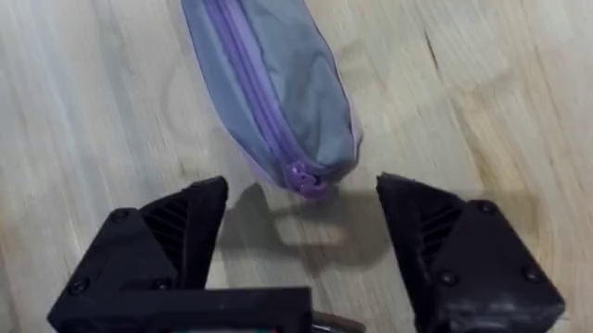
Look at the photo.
- Does the gap between the lens and pixel (107, 92) exceed 20 cm?
= yes
- Give me the range from the camera to pixel (19, 266). Use centimetres. Number only.
= 29.3
- Estimate how far from the lens pixel (454, 56) is. Use centimetres. Number only.
= 24.4
- Pixel (296, 278) is how far from the camera (centimetres)? Number only.
= 25.6
- So is pixel (302, 207) further from the camera than 10 cm, would you say?
= yes
